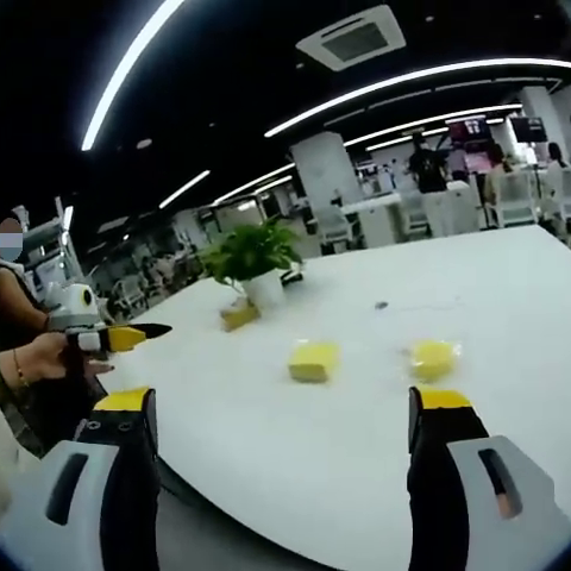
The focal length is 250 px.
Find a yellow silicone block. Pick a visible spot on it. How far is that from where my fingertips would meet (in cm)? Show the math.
Where the fingertips would meet: pixel (302, 384), depth ~ 12.8 cm
Yellow silicone block: pixel (312, 363), depth ~ 46.3 cm
Forward = object depth - fingertip depth = 46.3 - 12.8 = 33.5 cm
Right of the fingertips ~ 4.8 cm
Down from the fingertips ~ 10.2 cm
Total distance = sqrt(forward**2 + right**2 + down**2) = sqrt(33.5**2 + 4.8**2 + 10.2**2) = 35.3 cm
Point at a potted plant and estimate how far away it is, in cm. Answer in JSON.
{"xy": [249, 256], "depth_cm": 79.7}
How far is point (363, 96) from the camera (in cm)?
385.8
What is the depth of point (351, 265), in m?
1.053
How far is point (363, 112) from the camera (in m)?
4.526
